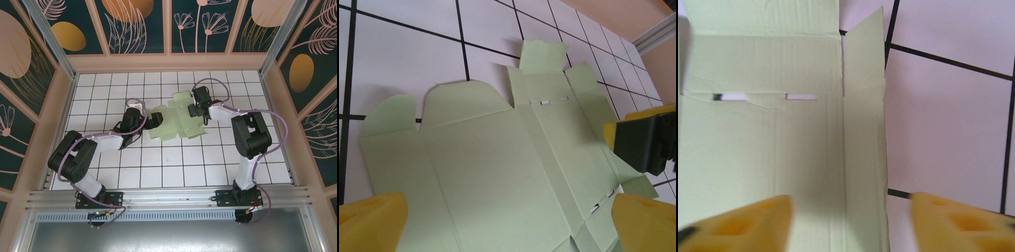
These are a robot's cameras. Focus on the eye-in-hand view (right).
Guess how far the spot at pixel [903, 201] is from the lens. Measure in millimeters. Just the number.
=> 134
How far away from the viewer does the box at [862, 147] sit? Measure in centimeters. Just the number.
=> 13.6
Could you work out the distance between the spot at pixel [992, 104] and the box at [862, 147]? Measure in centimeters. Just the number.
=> 10.1
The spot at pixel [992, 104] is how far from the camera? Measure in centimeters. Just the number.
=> 15.0
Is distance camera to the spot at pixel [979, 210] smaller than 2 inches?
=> no
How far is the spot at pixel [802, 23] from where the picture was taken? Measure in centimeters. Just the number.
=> 14.4
